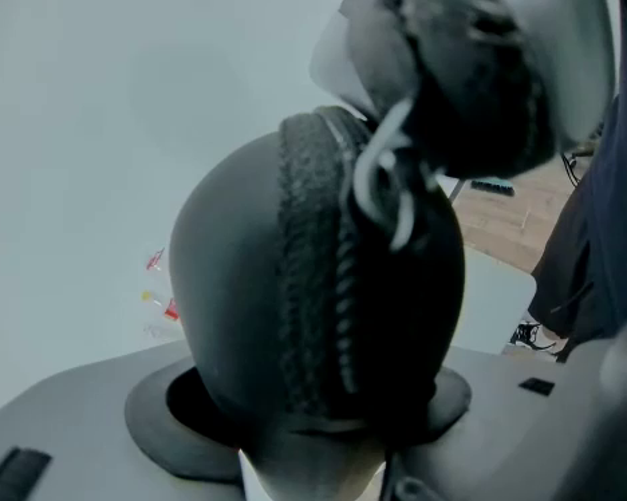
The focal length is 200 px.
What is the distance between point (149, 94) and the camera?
12.74 inches

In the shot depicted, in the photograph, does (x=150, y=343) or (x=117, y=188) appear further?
(x=150, y=343)

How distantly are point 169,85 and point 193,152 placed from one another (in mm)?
191

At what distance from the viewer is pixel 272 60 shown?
0.423 m

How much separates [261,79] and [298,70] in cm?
12.0

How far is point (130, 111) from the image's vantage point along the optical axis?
318mm

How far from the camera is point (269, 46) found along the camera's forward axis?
400 mm

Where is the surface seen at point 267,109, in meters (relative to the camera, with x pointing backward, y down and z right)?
(-0.478, -0.395, -0.126)

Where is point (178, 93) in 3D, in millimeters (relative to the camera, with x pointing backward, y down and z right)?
(-357, -393, -336)

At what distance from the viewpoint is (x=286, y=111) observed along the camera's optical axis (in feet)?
1.652

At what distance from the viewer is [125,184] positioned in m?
0.380

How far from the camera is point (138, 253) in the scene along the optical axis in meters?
0.459

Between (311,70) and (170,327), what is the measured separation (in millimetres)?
914

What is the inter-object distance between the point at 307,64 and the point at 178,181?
0.514m

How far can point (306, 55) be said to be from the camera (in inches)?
17.86

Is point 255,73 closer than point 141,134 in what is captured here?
No

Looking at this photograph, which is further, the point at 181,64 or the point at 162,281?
the point at 162,281

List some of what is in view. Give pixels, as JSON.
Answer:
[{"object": "zipper track", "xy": [312, 267]}, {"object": "dark glasses case", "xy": [233, 294]}]
